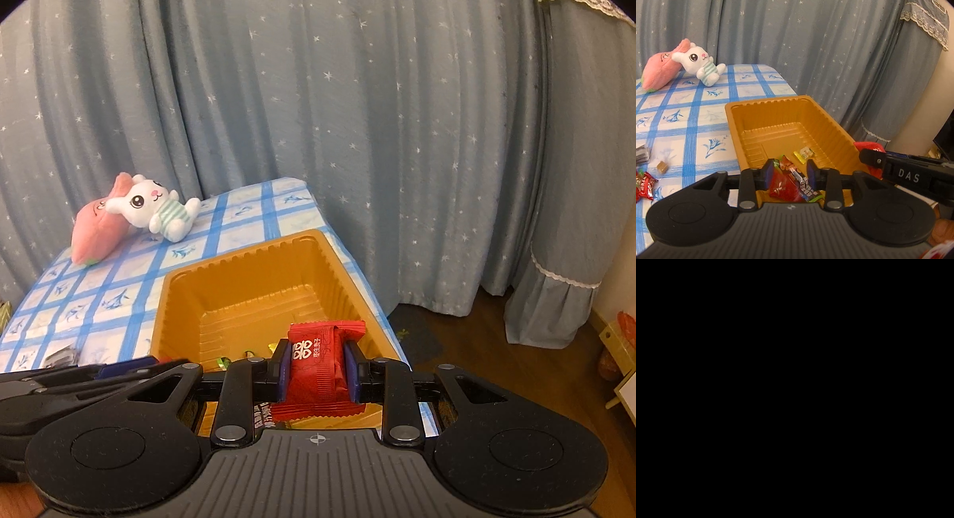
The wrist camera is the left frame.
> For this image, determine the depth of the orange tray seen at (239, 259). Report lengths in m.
0.37
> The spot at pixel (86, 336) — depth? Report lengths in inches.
15
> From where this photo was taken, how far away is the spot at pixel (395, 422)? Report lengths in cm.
6
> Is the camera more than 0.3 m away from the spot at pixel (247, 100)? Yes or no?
Yes
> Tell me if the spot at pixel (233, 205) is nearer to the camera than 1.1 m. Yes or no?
Yes
